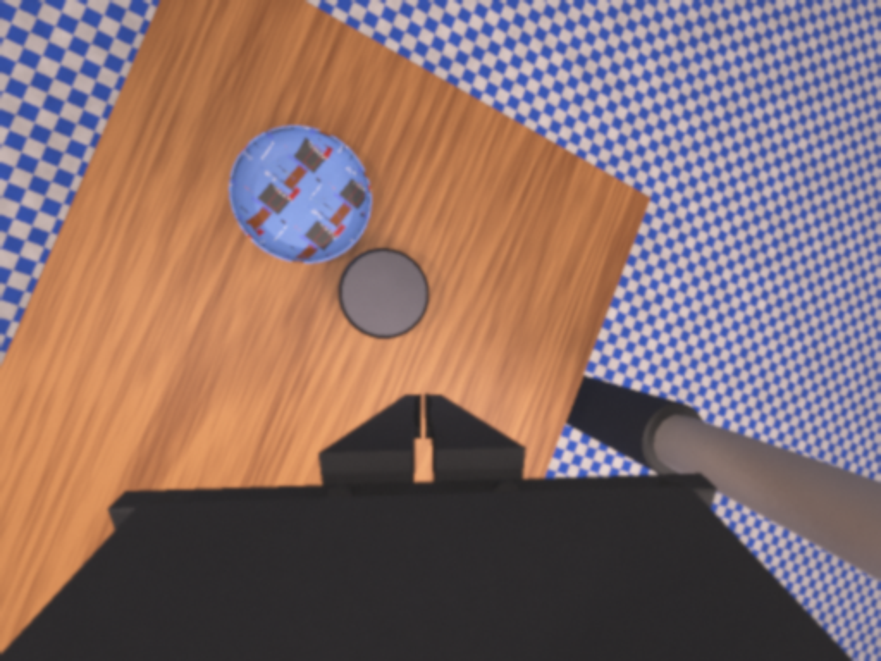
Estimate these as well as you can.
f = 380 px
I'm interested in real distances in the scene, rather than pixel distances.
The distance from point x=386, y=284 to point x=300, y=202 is 114mm.
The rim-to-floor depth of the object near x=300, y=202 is 16mm.
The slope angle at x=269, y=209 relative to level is 0°.
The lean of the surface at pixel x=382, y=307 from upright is 90°.
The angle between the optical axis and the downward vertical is 13°.
